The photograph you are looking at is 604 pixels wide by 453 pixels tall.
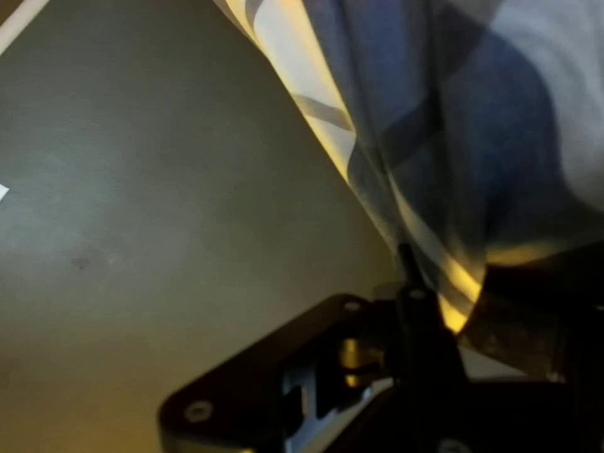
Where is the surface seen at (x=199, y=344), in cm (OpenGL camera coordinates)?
(-31.9, -37.1, -147.6)

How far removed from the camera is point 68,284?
1.430 meters

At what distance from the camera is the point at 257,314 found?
1.519 meters

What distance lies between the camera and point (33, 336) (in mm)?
1401

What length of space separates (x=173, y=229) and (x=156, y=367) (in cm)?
42.6

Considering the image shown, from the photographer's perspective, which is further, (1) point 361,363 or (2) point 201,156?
(2) point 201,156

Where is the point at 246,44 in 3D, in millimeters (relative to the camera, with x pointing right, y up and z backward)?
(-190, 627, -1615)

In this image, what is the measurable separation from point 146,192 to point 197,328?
457 mm

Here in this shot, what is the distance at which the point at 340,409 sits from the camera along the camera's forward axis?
11.5 cm

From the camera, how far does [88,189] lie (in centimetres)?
146.5

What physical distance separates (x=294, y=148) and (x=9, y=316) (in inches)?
39.12

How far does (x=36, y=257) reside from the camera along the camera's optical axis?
142.0cm

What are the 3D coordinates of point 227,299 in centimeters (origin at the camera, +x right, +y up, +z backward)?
(-23.8, -23.6, -150.6)

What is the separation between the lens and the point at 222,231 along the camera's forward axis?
1.521 m

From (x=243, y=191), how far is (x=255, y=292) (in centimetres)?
33.6

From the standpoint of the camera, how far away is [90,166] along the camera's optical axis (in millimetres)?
1470

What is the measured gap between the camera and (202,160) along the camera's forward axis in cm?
153.3

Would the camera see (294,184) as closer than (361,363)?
No

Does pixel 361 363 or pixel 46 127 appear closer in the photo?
pixel 361 363

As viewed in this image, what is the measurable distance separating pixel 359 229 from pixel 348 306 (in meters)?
1.497

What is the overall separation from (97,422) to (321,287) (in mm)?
781
